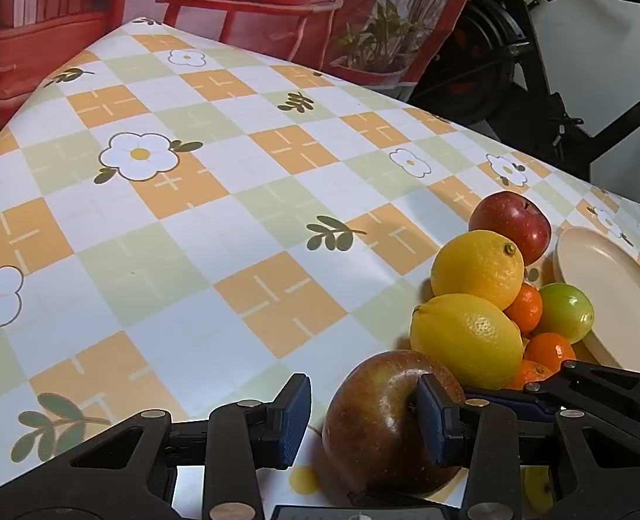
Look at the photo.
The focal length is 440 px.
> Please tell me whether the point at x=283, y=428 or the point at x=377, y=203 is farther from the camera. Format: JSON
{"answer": "point at x=377, y=203"}
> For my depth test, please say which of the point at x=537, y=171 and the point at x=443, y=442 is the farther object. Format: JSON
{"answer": "point at x=537, y=171"}
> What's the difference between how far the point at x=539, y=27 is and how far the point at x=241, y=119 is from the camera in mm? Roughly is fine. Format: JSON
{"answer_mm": 966}
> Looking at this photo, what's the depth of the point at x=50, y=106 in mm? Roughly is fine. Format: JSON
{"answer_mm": 283}
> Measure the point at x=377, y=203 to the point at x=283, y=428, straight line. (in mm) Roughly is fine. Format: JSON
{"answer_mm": 248}
